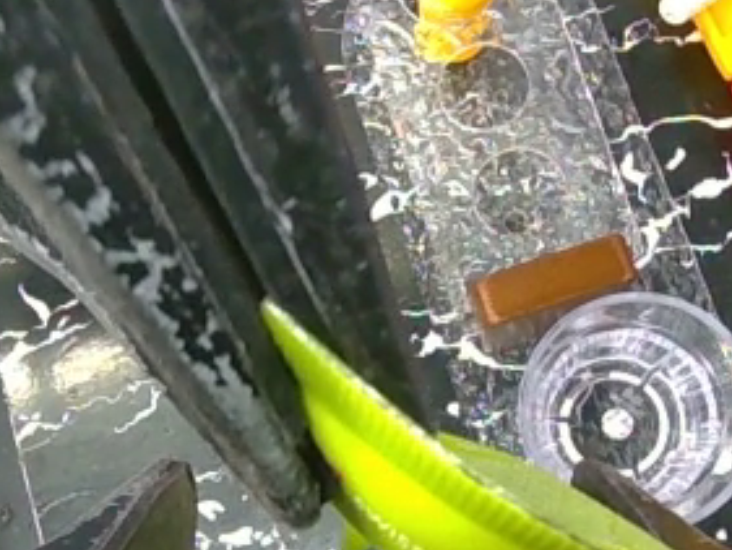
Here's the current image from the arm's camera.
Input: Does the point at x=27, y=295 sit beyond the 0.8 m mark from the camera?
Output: No
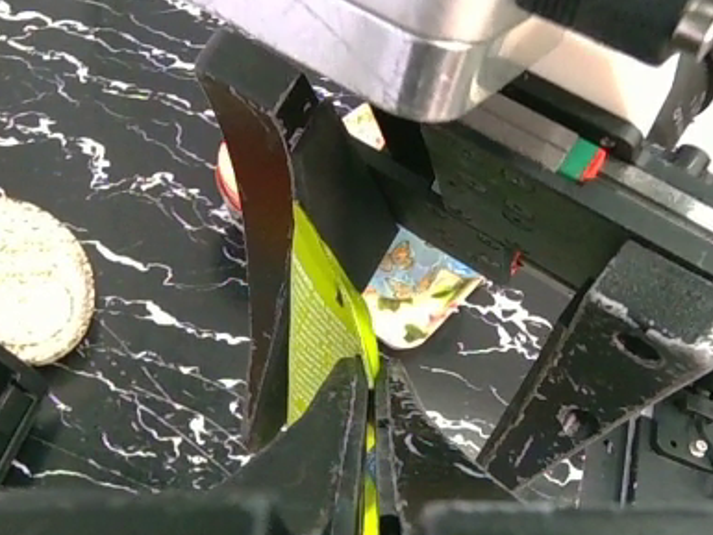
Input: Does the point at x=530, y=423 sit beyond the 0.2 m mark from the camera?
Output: No
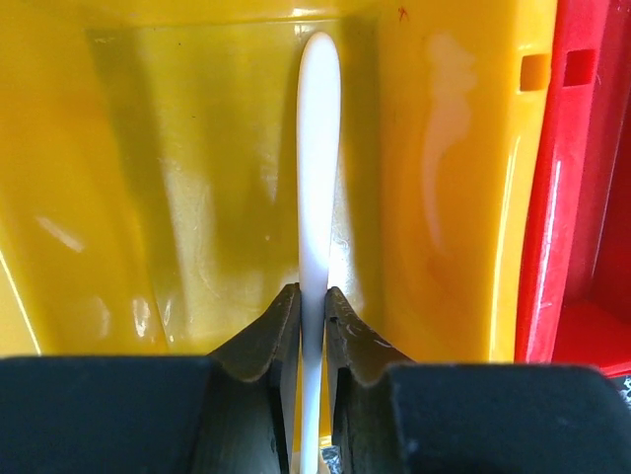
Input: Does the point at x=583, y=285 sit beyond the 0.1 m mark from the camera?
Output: Yes
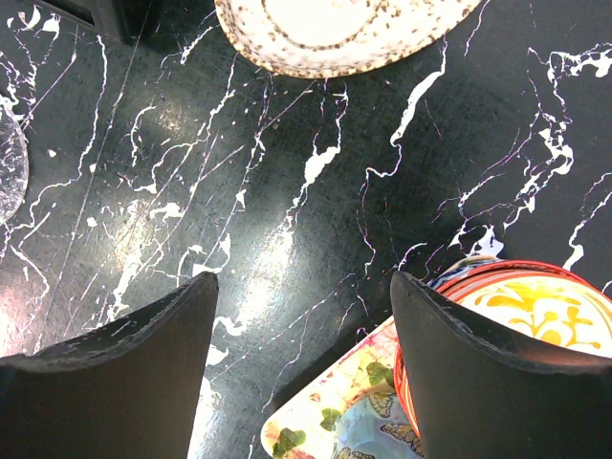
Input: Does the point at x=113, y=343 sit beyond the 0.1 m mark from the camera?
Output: No
